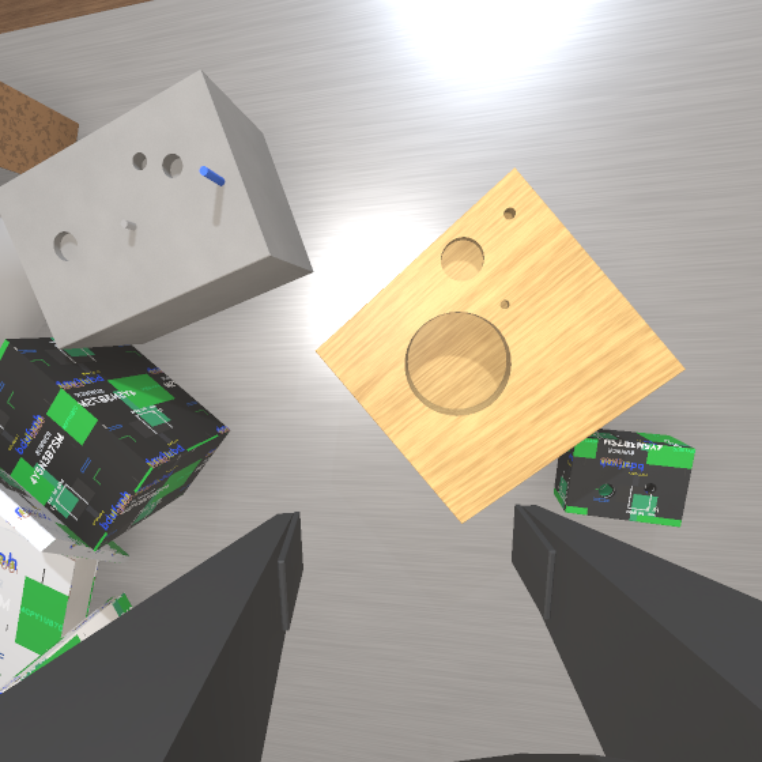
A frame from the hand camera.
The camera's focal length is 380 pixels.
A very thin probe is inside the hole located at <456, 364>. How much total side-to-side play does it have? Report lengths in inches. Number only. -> 2
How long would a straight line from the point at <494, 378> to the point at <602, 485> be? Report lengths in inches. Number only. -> 4
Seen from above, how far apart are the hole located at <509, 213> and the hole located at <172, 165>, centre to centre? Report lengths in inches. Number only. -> 7
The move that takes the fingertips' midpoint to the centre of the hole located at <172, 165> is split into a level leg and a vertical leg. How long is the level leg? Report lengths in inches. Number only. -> 8
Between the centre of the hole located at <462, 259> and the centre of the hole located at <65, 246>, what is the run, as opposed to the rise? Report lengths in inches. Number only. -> 9
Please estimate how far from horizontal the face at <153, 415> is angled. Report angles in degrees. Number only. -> 90
